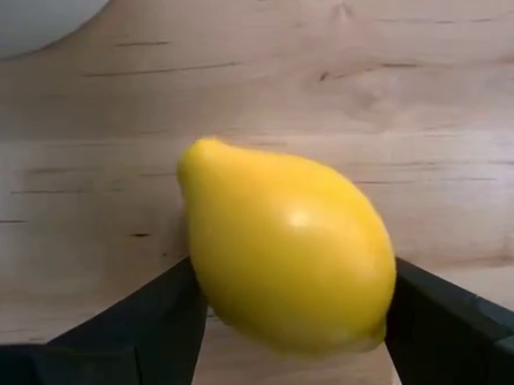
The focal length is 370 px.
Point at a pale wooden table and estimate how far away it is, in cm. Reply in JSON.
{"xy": [458, 110], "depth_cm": 10.9}
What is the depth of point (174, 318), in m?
0.07
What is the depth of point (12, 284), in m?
0.10
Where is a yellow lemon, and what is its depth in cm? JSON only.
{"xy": [285, 248], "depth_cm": 7.1}
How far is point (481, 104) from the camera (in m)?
0.11
